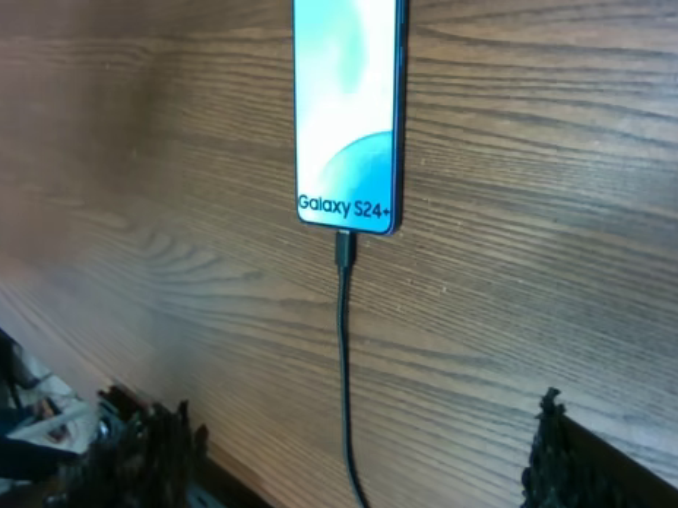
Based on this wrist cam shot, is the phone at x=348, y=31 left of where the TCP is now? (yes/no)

Yes.

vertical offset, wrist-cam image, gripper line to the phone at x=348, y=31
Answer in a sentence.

The TCP, moving up or down in the tool frame to center on the phone at x=348, y=31, needs to go 8 cm up.

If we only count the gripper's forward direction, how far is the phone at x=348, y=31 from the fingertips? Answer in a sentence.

The fingertips would draw level with the phone at x=348, y=31 after a forward move of 22 cm.

